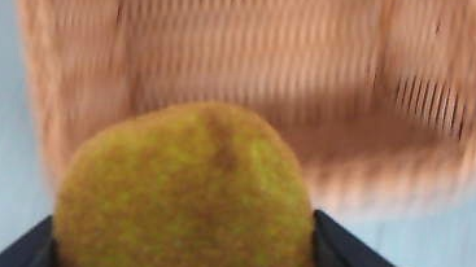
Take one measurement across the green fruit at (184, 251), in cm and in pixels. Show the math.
Real size ≈ 4.7 cm
Opposite edges: (57, 251), (311, 251)
Size in the image = 311 - 57 = 254 px
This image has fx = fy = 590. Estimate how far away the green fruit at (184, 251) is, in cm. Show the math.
Depth = focal length * real size / size in the image = 590 * 4.7 / 254 = 10.9 cm
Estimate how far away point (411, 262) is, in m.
0.305
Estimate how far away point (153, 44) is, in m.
0.301
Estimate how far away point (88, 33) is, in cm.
28.1
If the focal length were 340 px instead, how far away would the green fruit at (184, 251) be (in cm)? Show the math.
Depth = focal length * real size / size in the image = 340 * 4.7 / 254 = 6.3 cm
